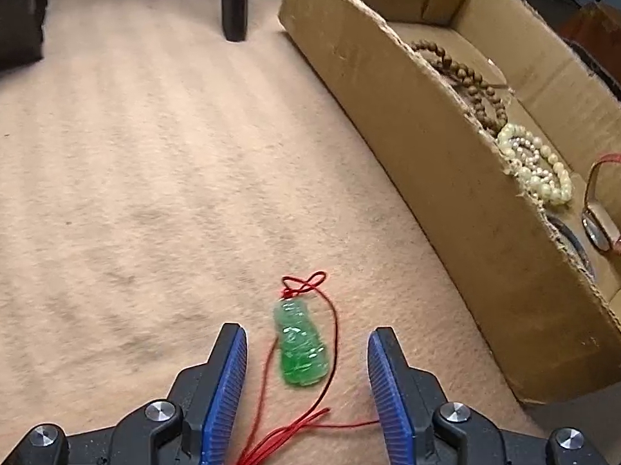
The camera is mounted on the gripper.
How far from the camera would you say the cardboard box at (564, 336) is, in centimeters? approximately 10.6 cm
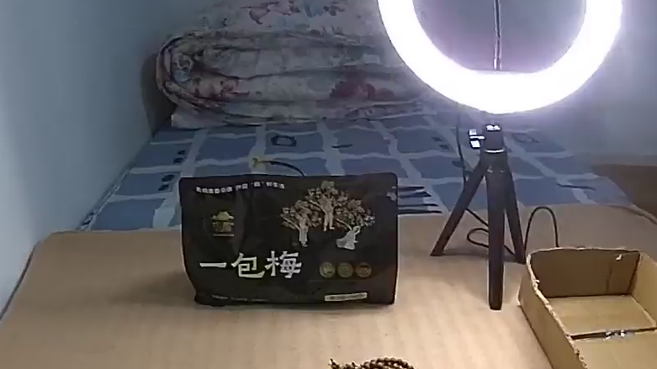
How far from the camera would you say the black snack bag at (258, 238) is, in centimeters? approximately 55.9 cm
